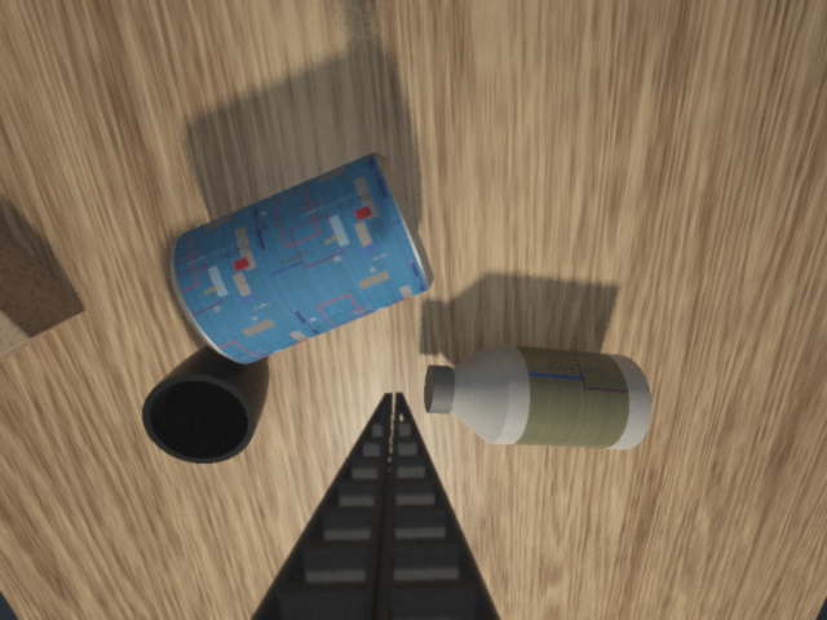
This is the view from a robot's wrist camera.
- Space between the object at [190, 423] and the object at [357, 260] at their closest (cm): 0.5
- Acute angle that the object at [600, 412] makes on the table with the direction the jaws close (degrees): 9
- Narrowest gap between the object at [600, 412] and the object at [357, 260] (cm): 5.2
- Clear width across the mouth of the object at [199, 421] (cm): 4.7
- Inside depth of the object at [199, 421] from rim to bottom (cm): 6.2
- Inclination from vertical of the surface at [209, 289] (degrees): 72
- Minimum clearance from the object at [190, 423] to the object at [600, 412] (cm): 9.6
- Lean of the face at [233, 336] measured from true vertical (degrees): 71
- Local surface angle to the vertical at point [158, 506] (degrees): 90
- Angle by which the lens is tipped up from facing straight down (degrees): 21
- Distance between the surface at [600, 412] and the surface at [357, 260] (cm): 16.8
